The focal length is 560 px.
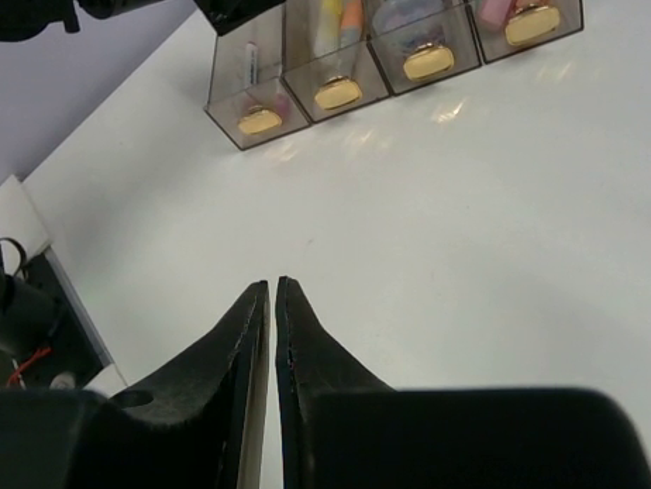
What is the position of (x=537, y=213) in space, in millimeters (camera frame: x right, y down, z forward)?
(139, -21, 375)

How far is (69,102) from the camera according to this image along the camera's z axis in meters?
0.714

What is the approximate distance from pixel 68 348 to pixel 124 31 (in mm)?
436

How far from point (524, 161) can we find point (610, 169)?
0.179ft

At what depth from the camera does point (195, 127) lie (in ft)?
1.925

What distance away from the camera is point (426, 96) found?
47.0 centimetres

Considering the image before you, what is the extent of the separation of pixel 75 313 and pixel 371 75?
34.6cm

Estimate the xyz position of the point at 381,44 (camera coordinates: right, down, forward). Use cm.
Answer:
(4.4, -16.0, 44.3)

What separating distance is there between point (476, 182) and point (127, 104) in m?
0.463

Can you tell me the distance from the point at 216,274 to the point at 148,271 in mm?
80

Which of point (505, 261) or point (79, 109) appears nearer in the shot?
point (505, 261)

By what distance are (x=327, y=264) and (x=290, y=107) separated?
0.156 meters

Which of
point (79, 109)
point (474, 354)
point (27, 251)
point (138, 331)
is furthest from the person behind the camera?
point (79, 109)

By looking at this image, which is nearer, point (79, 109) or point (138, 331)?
point (138, 331)

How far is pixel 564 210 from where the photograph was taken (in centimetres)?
36.8

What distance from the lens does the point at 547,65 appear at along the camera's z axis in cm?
43.3

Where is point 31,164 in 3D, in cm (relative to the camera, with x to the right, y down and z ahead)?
(-39.7, -10.8, 72.4)

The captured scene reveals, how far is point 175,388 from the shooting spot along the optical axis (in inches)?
3.11

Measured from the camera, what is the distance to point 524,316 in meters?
0.345

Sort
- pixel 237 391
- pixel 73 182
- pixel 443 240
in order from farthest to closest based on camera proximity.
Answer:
pixel 73 182, pixel 443 240, pixel 237 391

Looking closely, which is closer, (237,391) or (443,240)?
(237,391)

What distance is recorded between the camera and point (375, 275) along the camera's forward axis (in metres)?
0.402

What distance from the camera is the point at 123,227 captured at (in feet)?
1.812
